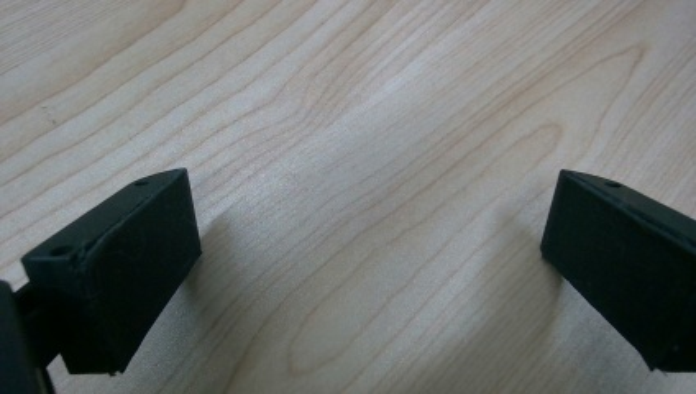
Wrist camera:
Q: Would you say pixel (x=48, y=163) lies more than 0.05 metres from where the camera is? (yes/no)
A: yes
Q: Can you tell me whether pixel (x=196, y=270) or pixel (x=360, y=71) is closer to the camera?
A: pixel (x=196, y=270)
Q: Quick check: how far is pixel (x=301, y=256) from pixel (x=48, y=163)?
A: 0.083 metres
